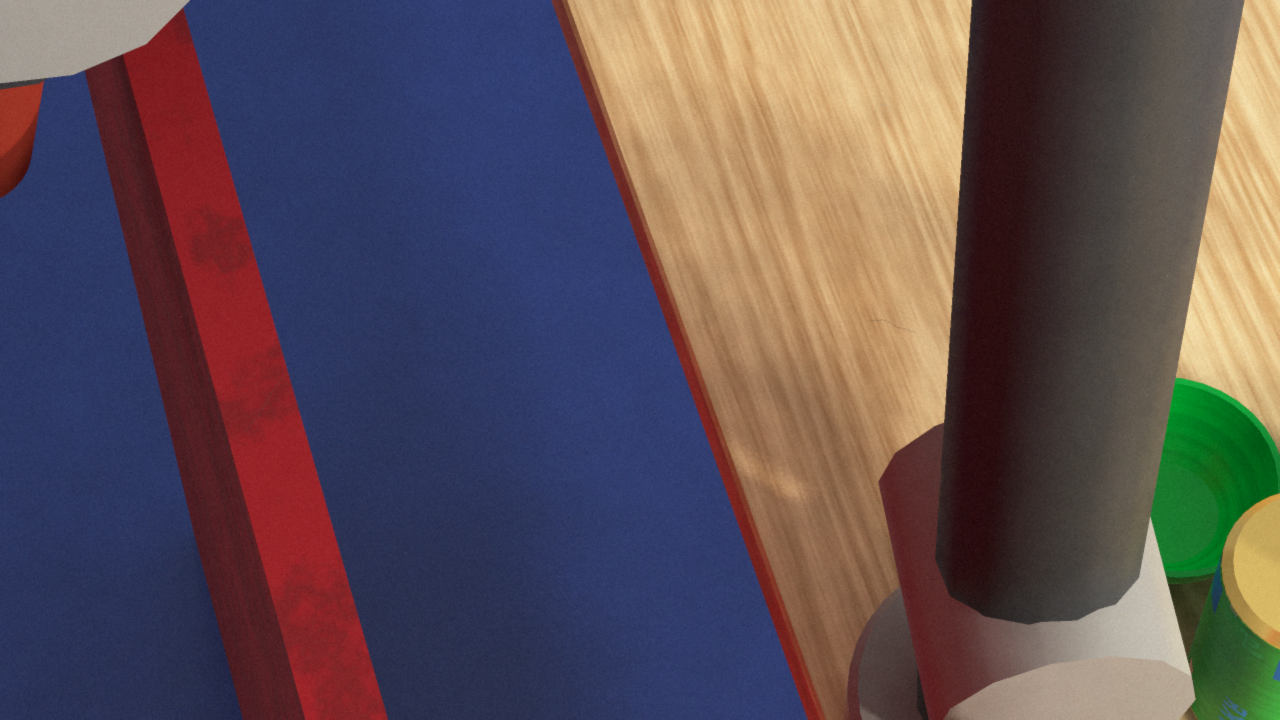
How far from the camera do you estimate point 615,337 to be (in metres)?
2.35

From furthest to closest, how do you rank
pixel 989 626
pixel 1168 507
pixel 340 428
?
pixel 340 428 → pixel 1168 507 → pixel 989 626

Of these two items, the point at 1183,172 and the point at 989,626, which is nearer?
the point at 1183,172

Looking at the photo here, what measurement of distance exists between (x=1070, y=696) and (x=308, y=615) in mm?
456

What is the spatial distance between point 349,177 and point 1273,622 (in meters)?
1.22

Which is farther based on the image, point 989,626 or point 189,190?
point 989,626

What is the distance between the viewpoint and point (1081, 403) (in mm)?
1091

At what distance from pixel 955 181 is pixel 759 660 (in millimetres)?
736

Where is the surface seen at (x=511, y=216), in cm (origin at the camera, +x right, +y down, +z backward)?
(-9.1, -10.2, -239.6)

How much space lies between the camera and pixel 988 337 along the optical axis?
1.08 metres

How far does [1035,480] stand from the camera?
113.9 cm

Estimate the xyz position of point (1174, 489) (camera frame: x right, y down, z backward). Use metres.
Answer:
(0.230, 0.056, -1.456)

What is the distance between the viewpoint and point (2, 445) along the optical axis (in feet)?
7.55

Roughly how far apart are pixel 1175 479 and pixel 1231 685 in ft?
0.43

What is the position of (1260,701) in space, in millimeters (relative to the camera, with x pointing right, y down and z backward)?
(247, 136, -1346)

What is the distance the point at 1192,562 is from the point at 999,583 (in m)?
0.24

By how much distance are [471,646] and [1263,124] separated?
83.1 centimetres

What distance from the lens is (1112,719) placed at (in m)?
1.27

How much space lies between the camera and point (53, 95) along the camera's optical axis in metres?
2.45

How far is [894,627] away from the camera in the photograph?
4.552ft

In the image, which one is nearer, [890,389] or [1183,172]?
[1183,172]

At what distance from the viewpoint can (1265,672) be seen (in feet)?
4.35

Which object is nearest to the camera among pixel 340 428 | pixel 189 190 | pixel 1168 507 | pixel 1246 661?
pixel 189 190
